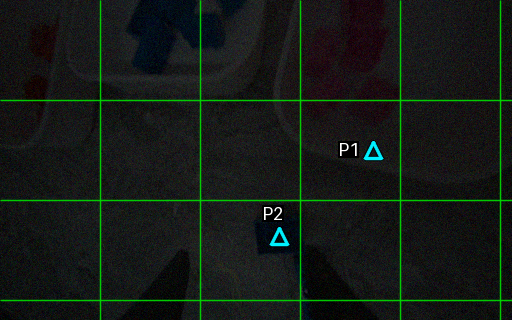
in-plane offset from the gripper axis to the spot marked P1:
right: 13.5 cm, up: 1.1 cm
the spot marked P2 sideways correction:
right: 3.9 cm
